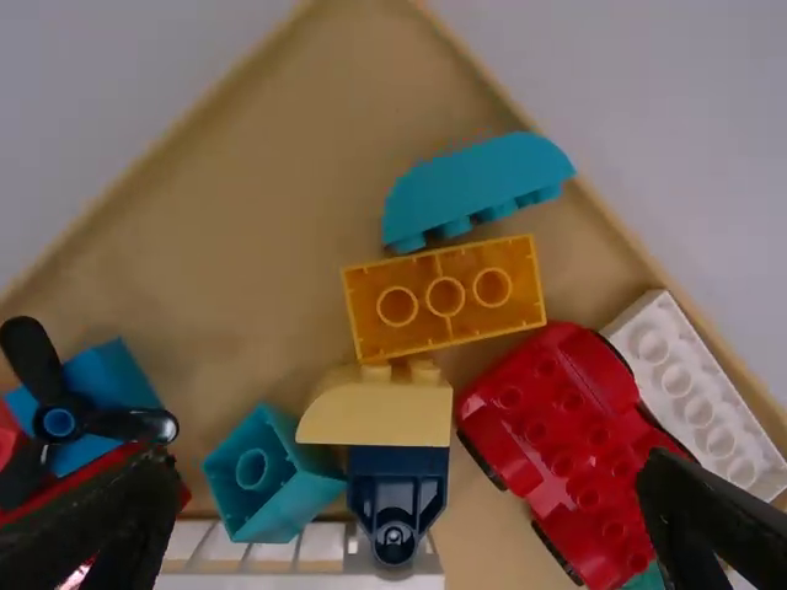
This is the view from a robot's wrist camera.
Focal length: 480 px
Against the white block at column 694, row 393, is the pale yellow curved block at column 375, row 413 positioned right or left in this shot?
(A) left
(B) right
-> (A) left
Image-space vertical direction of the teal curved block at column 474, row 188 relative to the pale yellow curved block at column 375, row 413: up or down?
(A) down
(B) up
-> (B) up
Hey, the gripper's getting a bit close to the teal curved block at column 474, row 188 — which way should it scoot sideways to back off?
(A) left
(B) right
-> (A) left
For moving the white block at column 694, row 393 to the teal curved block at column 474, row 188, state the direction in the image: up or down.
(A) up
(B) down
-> (A) up
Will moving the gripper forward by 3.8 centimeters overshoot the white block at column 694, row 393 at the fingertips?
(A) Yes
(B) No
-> (B) No
